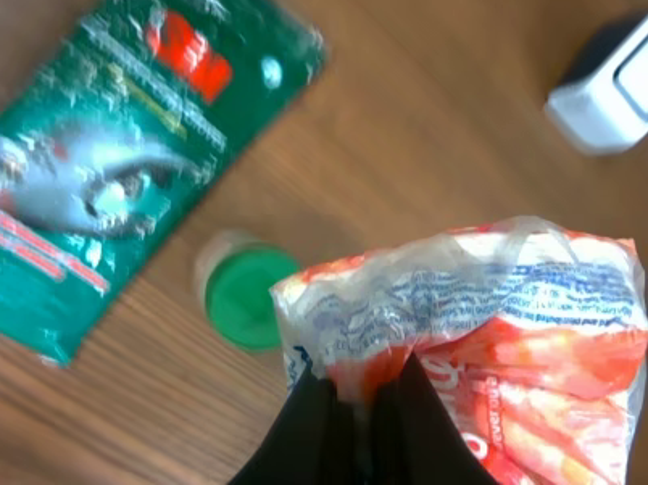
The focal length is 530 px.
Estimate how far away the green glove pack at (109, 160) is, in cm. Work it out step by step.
Actual size: about 12.8 cm
Edge pixels: (27, 86), (177, 223)
Size in pixels = sqrt((177 - 27)^2 + (223 - 86)^2) = 203 px
Distance = focal length * actual size / size in pixels = 530 * 12.8 / 203 = 33.4 cm
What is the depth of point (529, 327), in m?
0.10
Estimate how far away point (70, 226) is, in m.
0.34
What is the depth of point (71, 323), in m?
0.35
